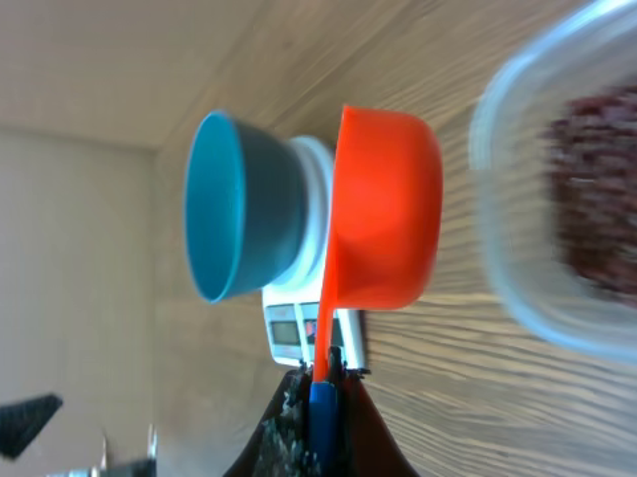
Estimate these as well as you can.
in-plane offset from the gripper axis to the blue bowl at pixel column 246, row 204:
left by 6.5cm; down by 3.7cm
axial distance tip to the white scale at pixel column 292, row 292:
28.3cm
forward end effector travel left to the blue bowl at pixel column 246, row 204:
22.0cm
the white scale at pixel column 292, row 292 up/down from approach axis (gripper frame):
down by 14.9cm
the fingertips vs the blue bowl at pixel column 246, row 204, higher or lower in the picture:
lower
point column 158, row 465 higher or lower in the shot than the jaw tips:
lower
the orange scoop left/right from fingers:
right by 1.2cm
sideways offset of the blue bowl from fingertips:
left by 6.5cm
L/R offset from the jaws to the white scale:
left by 4.3cm
